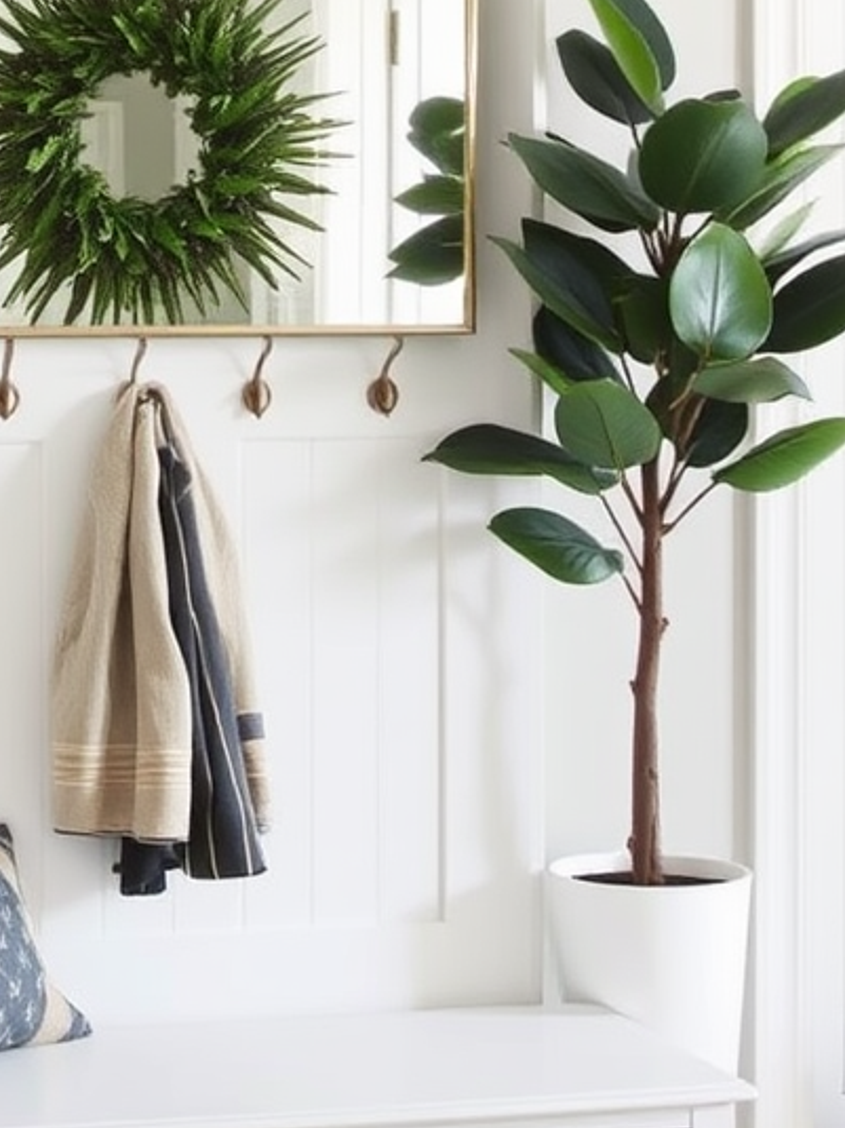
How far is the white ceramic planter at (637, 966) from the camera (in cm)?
365.2
